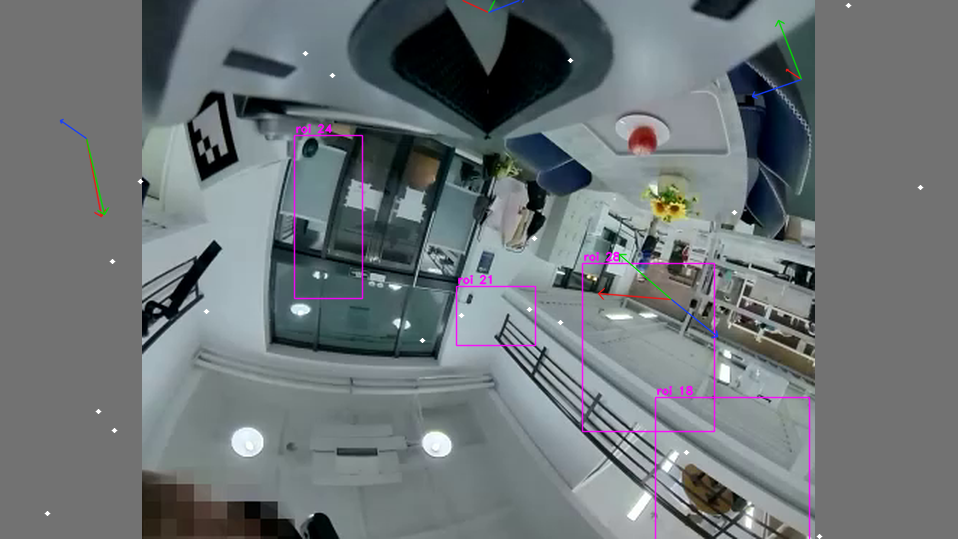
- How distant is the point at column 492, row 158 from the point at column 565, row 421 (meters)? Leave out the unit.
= 4.78
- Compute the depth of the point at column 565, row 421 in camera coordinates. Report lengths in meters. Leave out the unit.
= 3.27
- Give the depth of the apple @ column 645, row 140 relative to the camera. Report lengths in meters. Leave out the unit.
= 0.41
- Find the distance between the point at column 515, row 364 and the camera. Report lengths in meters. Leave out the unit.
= 4.54
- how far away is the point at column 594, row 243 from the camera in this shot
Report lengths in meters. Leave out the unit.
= 5.26
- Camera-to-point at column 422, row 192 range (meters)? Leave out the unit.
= 3.77
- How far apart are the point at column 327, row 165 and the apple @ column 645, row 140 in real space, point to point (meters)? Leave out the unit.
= 4.14
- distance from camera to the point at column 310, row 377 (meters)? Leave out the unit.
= 3.44
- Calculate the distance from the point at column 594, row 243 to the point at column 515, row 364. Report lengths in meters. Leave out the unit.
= 3.62
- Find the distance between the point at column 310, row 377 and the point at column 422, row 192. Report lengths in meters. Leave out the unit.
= 4.12
